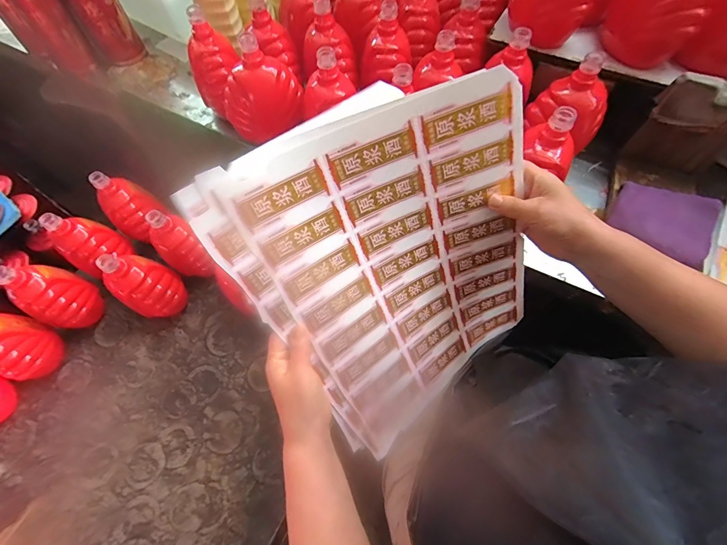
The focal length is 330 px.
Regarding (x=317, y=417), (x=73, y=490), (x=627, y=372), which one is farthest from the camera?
(x=73, y=490)

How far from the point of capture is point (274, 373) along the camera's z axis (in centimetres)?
36.9

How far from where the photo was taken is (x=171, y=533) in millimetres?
525

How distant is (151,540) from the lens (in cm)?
52.2

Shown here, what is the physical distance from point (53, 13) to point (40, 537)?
922 mm

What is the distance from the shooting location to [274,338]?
1.265 feet

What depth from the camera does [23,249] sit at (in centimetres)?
68.2

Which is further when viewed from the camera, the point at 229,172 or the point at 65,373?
the point at 65,373

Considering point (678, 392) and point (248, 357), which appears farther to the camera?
point (248, 357)

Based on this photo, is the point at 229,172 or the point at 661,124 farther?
the point at 661,124

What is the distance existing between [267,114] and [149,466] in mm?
631

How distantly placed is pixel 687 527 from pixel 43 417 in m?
0.871

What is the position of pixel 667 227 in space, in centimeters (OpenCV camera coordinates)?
(41.1, -6.0, 44.4)

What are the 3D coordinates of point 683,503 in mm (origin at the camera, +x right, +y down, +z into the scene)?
(170, 123, 174)

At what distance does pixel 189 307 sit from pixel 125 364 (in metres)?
0.149

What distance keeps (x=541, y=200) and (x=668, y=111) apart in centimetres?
29.4

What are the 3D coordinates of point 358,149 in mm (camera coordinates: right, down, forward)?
(-5, -125, 333)

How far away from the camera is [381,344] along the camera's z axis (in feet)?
1.463

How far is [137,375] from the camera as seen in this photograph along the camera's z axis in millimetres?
617

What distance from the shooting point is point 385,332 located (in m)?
0.444

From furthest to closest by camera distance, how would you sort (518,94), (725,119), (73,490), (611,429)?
(73,490) → (725,119) → (518,94) → (611,429)

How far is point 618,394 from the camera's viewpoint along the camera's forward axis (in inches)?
10.42

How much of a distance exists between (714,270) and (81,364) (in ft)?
3.531
